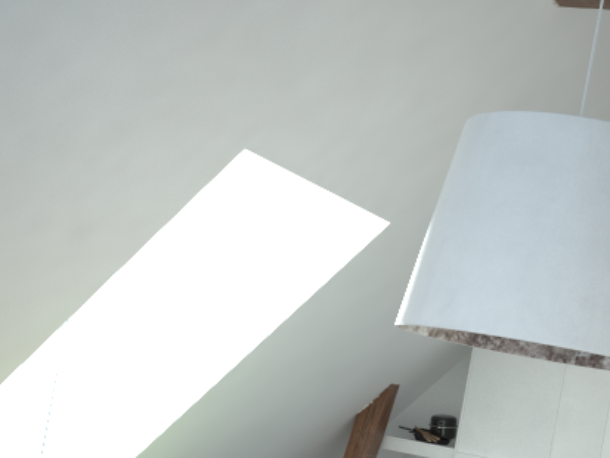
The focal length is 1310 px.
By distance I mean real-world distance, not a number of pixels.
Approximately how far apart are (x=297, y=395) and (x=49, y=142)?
10.9ft

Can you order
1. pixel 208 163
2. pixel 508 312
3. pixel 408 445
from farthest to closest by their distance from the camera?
pixel 408 445 > pixel 208 163 > pixel 508 312

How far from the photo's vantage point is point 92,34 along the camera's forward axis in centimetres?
392

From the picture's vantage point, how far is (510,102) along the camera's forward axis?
19.4 ft

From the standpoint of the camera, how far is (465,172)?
298 centimetres

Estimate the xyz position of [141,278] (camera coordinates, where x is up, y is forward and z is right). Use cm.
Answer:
(-25, 670, -83)

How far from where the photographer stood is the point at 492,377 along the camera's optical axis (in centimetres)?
788

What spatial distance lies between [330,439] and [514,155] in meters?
5.47

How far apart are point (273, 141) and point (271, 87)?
33 cm

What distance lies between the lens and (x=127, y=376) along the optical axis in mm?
6629

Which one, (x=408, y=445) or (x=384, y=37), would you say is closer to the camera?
(x=384, y=37)

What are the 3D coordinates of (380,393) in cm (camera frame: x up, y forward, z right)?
(-101, 802, 46)

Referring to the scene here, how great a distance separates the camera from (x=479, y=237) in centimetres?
286

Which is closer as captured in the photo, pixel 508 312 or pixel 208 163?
pixel 508 312

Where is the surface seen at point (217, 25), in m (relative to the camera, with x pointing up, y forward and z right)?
(0.63, 4.24, -0.27)

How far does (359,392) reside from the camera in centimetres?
777

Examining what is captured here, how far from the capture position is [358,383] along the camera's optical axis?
763 centimetres

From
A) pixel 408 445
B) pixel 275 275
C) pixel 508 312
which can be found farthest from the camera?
pixel 408 445

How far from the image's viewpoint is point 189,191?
193 inches

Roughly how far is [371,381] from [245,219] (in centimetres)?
172

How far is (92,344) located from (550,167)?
430 centimetres

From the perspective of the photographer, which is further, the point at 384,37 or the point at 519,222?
the point at 384,37

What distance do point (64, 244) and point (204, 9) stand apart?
1055 mm
